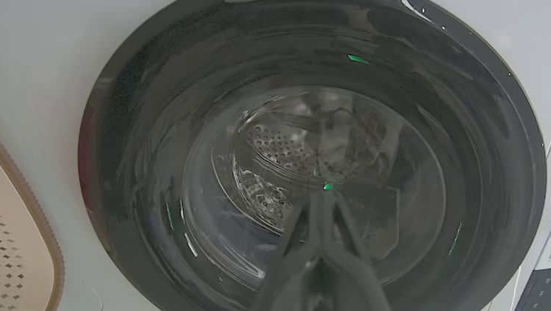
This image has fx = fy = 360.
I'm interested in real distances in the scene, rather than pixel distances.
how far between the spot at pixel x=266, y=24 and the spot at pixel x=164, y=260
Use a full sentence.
The distance from the spot at pixel x=266, y=24 to the spot at pixel x=164, y=260 is 30.8 centimeters.
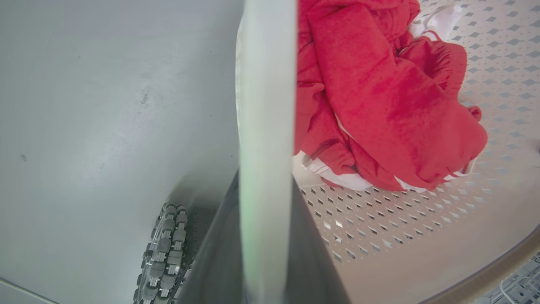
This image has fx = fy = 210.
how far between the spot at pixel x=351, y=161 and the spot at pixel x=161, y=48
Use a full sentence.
The distance from the spot at pixel x=351, y=161 to the spot at pixel x=161, y=48 is 23.0 centimeters.
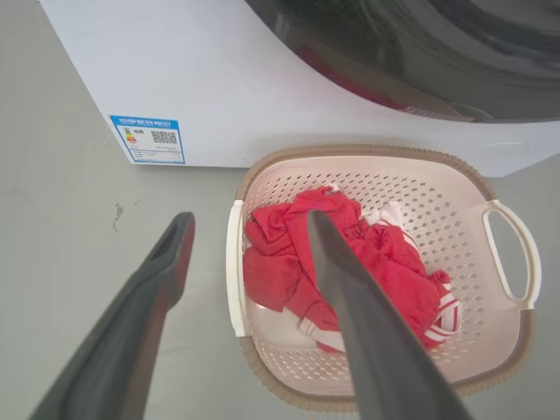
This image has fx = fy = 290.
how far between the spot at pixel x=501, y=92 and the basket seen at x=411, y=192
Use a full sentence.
The distance from the spot at pixel x=501, y=92 to the basket seen at x=411, y=192 is 19.9 centimeters.
